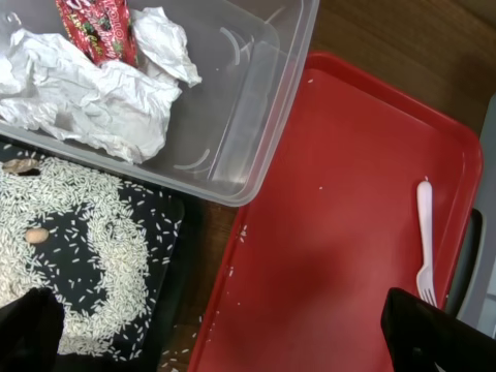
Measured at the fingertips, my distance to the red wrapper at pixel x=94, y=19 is 10.4 inches.
